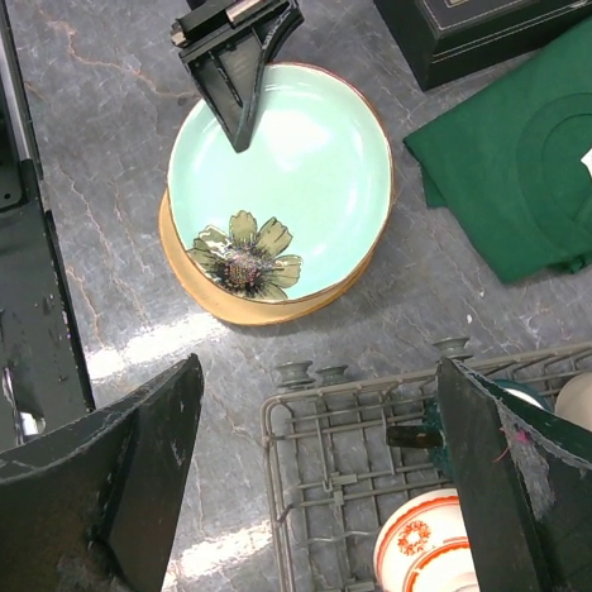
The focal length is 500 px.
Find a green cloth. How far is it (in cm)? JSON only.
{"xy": [500, 157], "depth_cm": 47.1}
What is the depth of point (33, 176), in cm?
50.4
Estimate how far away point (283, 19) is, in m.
0.38
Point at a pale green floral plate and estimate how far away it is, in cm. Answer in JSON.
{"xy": [278, 220], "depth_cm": 43.1}
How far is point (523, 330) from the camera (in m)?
0.46
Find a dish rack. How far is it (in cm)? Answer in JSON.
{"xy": [337, 481], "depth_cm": 42.2}
